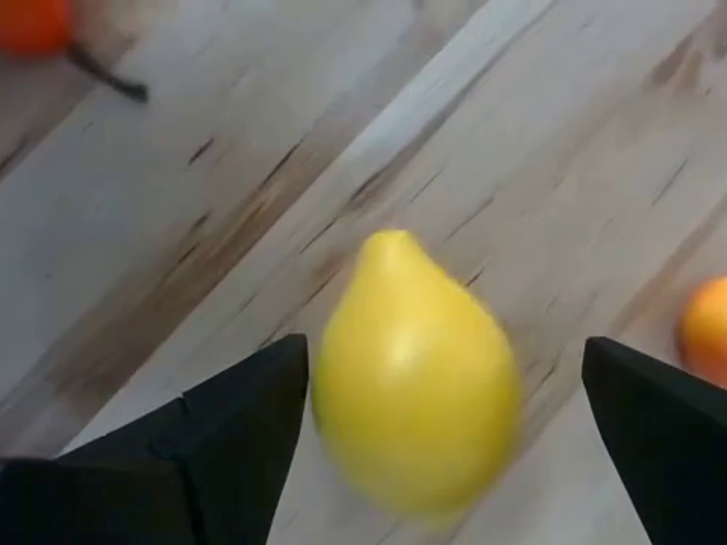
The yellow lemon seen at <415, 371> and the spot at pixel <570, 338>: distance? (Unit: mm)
About 68 millimetres.
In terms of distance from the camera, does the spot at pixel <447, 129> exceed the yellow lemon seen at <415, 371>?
Yes.
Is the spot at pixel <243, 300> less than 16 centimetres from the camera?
Yes.
